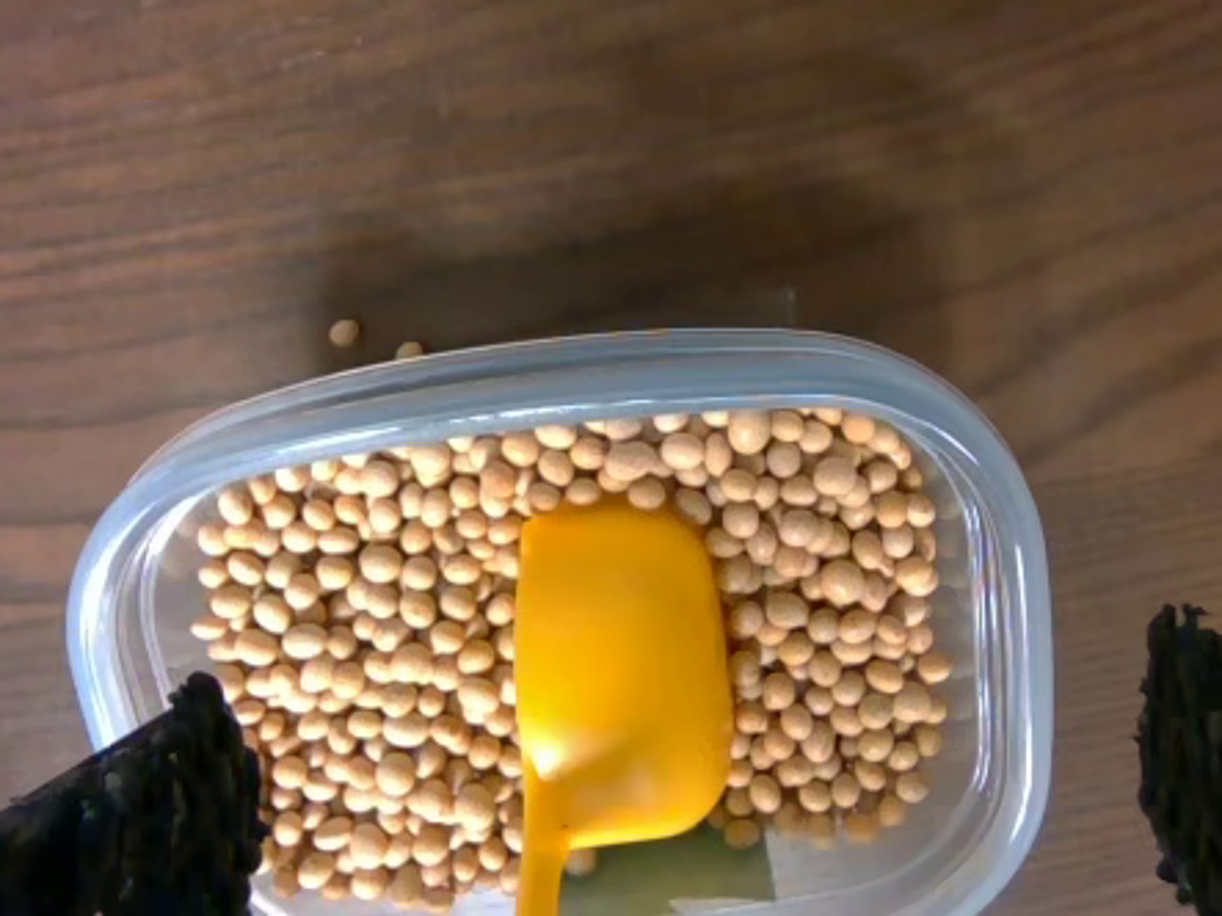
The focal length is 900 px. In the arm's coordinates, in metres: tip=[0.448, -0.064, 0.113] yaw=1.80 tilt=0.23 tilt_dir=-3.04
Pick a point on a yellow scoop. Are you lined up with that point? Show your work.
Yellow scoop: pixel (624, 693)
Going straight down, the gripper lands at: (652, 538)
Error right in the picture ≈ -0.005 m
Error up in the picture ≈ -0.025 m
Picture right, in the arm's axes = (cos(yaw), sin(yaw)) = (cos(1.80), sin(1.80)) = (-0.227, 0.974)
Picture up, in the arm's axes = (-sin(yaw), cos(yaw)) = (-0.974, -0.227)
Move = error right × picture right + error up × picture up = -0.005 × (-0.227, 0.974) + (-0.025) × (-0.974, -0.227) = (0.025, 0.001) m
Target = tip + move = (0.448, -0.064) + (0.025, 0.001) = (0.473, -0.063) m
Length of the move = √(0.025² + 0.001²) = 0.025 m
Lined up (within 0.02 m)? 0.025 ≥ 0.02, so no
